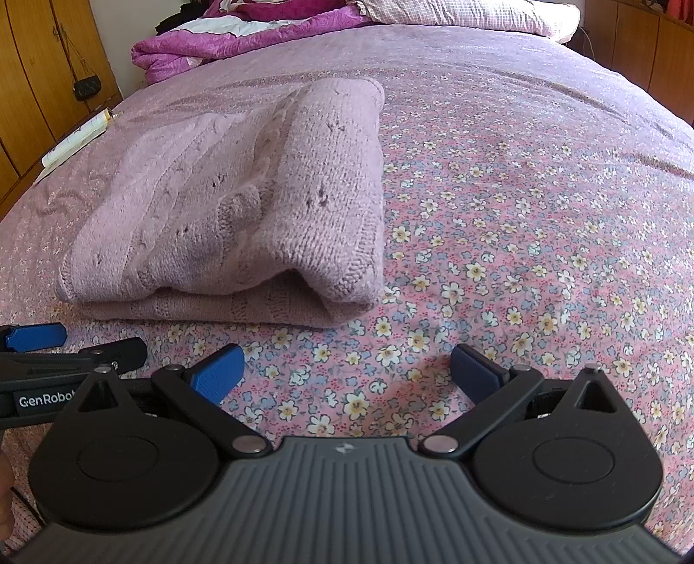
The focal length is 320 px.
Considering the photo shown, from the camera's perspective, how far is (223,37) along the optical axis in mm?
958

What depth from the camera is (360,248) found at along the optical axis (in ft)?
0.411

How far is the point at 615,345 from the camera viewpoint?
0.123 metres

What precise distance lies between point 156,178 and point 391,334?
181mm

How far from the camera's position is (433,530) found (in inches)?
1.34

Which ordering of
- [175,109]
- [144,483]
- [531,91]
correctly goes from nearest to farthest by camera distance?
[144,483]
[531,91]
[175,109]

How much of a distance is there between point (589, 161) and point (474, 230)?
0.181m

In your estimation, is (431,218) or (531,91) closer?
(431,218)

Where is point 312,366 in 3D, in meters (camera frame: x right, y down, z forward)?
(-0.015, 0.045, 0.146)

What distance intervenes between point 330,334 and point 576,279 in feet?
0.471

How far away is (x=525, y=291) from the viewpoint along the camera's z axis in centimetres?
15.5

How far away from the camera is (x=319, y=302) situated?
0.489 feet

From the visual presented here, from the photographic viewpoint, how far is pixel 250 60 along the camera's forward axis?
75.1 centimetres

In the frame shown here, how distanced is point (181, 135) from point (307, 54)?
0.583 m

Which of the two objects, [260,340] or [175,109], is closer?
[260,340]

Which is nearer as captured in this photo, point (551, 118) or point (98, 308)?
point (98, 308)

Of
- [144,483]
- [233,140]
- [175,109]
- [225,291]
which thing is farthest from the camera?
[175,109]

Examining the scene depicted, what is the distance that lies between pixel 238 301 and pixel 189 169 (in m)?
0.108

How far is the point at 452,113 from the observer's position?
313 mm

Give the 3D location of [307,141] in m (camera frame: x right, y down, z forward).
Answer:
(-0.017, -0.060, 0.141)

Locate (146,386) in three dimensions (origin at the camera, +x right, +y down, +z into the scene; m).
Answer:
(-0.056, 0.033, 0.075)

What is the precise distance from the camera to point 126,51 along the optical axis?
1673 mm

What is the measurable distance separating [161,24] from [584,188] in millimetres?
2432
